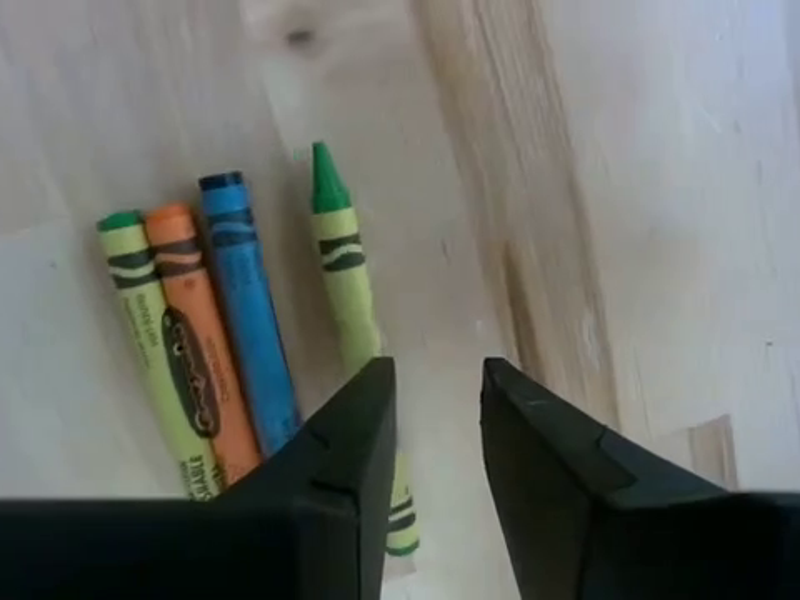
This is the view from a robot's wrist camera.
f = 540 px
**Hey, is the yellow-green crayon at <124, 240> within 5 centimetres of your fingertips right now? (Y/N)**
N

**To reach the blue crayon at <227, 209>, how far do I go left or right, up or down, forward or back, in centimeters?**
4.2 centimetres left, then 3.5 centimetres up, then 0.5 centimetres forward

